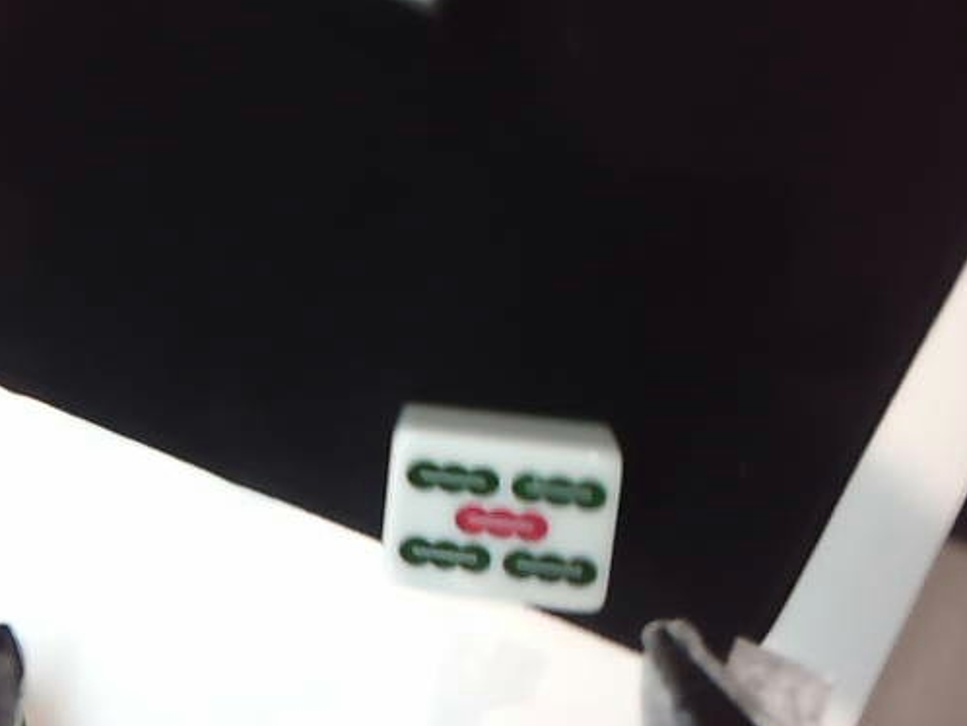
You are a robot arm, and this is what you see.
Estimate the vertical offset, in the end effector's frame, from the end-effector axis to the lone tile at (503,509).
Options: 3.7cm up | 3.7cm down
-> 3.7cm down
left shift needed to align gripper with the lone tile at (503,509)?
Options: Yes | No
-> No
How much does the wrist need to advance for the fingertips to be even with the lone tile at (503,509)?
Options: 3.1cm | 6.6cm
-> 6.6cm
